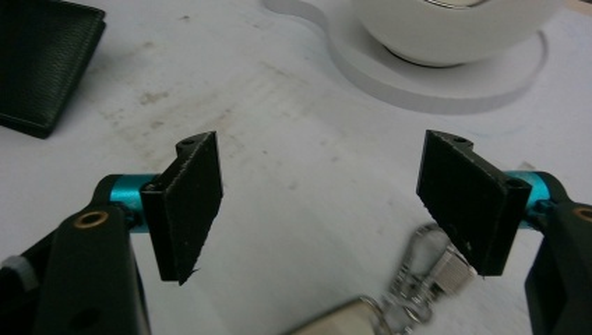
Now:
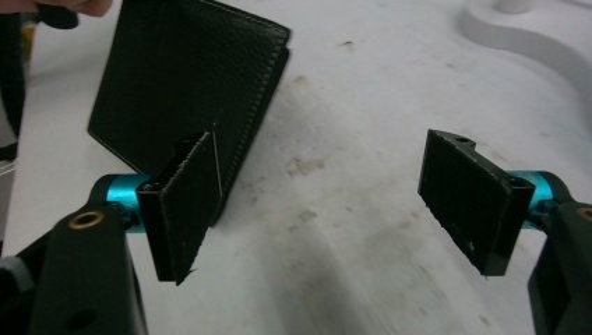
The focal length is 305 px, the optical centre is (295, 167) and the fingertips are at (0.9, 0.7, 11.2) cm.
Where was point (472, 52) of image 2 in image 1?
[271, 17]
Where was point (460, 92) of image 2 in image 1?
[262, 42]
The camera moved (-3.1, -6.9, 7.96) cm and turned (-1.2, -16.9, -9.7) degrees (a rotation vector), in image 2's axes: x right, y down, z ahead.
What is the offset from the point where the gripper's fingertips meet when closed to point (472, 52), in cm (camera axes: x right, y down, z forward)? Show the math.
In image 1: (271, 17)
Lens distortion: small
Without the rotation = (271, 17) rotated by (1.2, 16.9, 9.7) degrees = (390, 10)
Parallax in x = 390 - 472 = -82 px
Pixels from centre = 390 - 295 = 95 px
Depth = (focal length * move right - pixels from centre * move ahead) / parallax = (305 * (-3.1) - 95 * 7.96) / (-82) = (-945.5 - 756.2) / (-82) = -1701.7 / (-82) = 20.8 cm
Right of the camera ≈ 12.3 cm
Down from the camera ≈ -7.9 cm
From the fingertips = (right, down, depth) - fingertips = (12.3, -7.9, 20.8) - (0.9, 0.7, 11.2) = (11.4, -8.6, 9.6) cm
Between the fingers? no
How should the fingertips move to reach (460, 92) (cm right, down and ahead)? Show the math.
In image 1: (262, 42)
Lens distortion: small
Without the rotation = (262, 42) rotated by (1.2, 16.9, 9.7) degrees = (376, 35)
Parallax in x = 376 - 460 = -84 px
Pixels from centre = 376 - 295 = 81 px
Depth = (focal length * move right - pixels from centre * move ahead) / parallax = (305 * (-3.1) - 81 * 7.96) / (-84) = (-945.5 - 644.76) / (-84) = -1590.26 / (-84) = 18.9 cm
Right of the camera = (x - centre x) * depth / focal length = (460 - 295) * 18.9 / 305 = 10.2 cm
Down from the camera = (y - centre y) * depth / focal length = (92 - 167) * 18.9 / 305 = -4.6 cm
From the fingertips = (right, down, depth) - fingertips = (10.2, -4.6, 18.9) - (0.9, 0.7, 11.2) = (9.3, -5.3, 7.7) cm
Between the fingers? no
